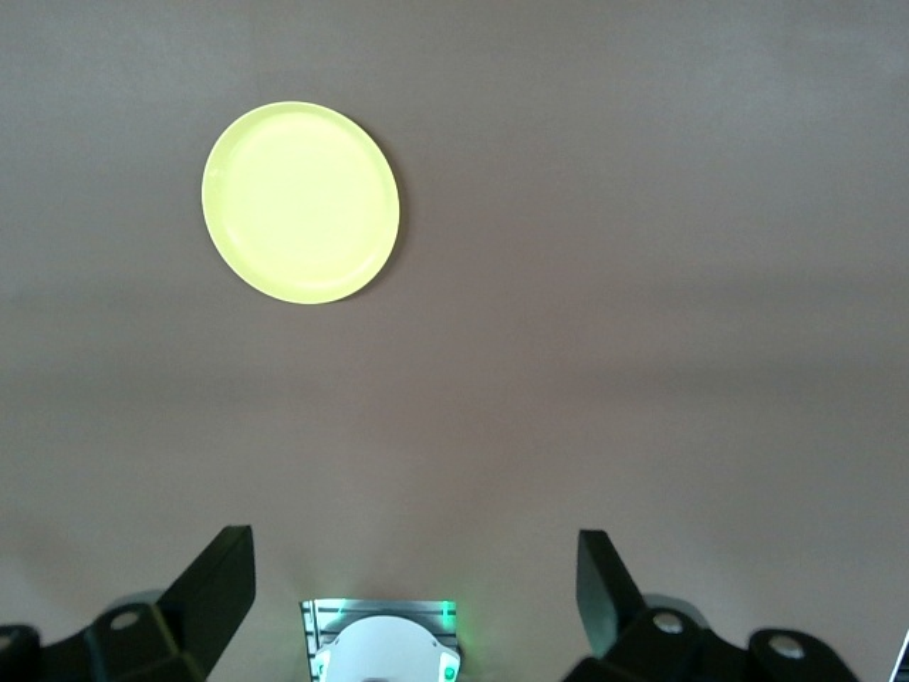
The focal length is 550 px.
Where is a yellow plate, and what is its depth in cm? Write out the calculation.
Position in the image: (301, 206)
Opposite edges: (300, 103), (300, 301)
Span in the image = 301 − 103 = 198 px
Real span ≈ 18.5 cm
Depth = focal length × real span / span in the image = 550 × 18.5 / 198 = 51.4 cm
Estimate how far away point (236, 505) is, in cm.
64.8
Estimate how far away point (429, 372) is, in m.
0.586
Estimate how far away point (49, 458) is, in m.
0.631
